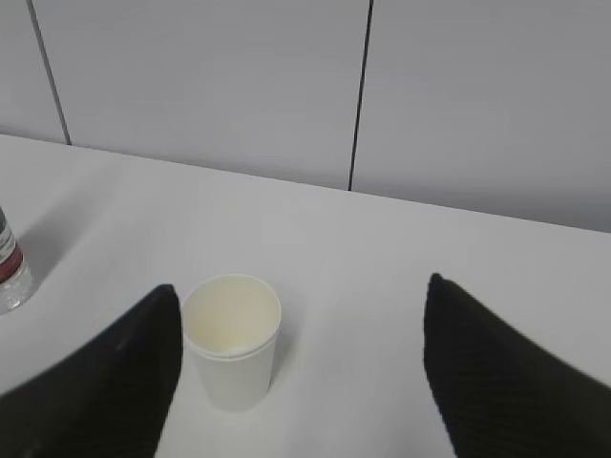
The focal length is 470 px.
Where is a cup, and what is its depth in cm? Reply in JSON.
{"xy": [231, 339], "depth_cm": 40.8}
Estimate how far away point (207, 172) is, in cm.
63.2
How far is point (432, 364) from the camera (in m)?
0.115
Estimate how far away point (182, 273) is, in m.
0.488
